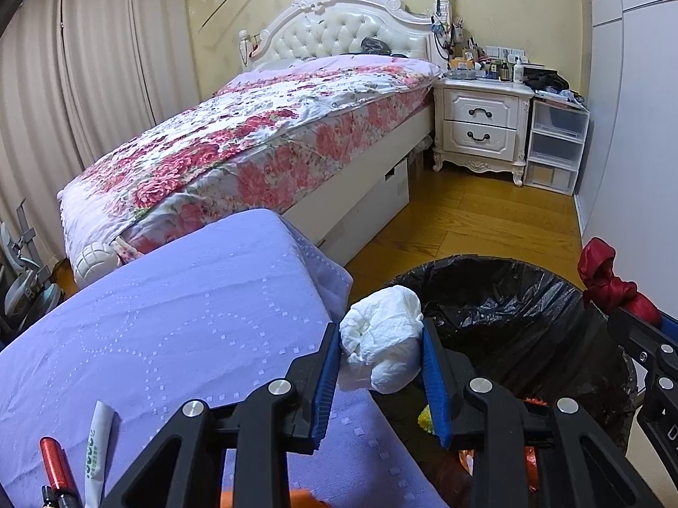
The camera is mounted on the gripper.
How wide should I open the fingers to get around the white tissue wad at [381, 330] (centimeters)? Return JSON.
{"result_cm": 2.9}
What is the direct line distance between the white tissue wad at [381, 330] and the red cloth at [607, 291] (centimeters)? Return JSON.
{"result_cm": 12.5}
Give the depth of the white tissue wad at [381, 330] relative to the camera. I need it in centimeters. Return JSON.
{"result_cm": 10.4}
